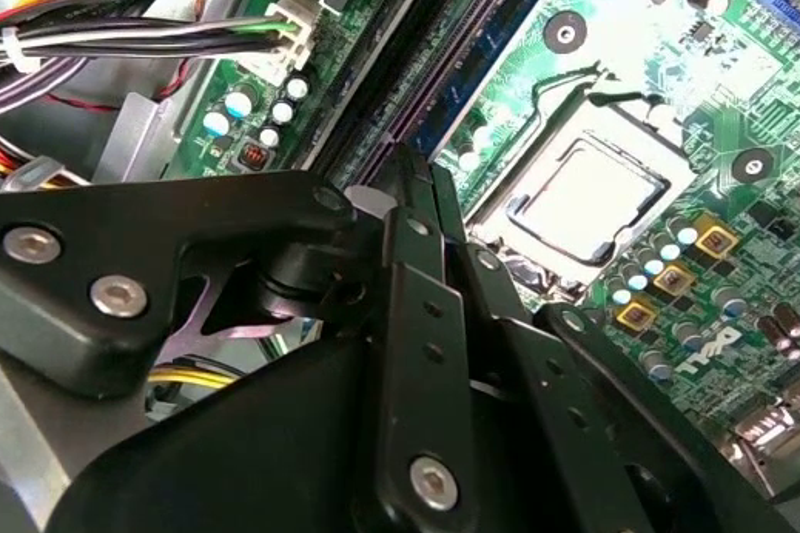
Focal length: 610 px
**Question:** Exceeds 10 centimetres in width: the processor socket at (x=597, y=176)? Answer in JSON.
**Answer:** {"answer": false}

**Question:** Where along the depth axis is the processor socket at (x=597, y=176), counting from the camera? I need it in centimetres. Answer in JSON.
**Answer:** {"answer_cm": 18.8}

